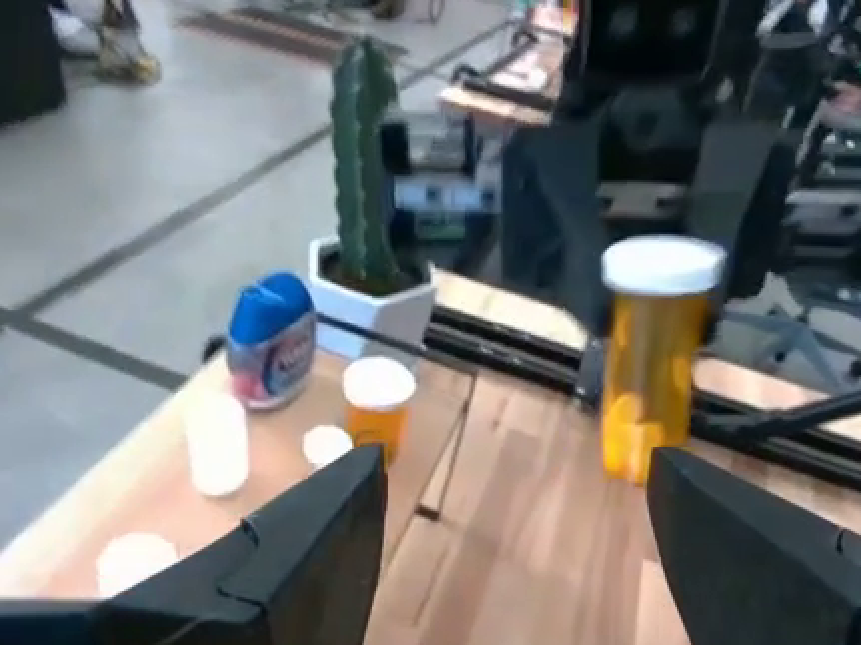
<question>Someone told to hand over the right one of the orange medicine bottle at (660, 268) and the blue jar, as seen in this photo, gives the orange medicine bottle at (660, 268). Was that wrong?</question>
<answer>no</answer>
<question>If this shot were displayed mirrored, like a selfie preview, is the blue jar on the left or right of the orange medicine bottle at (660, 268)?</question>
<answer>right</answer>
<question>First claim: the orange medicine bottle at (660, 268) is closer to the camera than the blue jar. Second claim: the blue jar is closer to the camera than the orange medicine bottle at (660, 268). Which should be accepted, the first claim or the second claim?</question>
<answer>the first claim</answer>
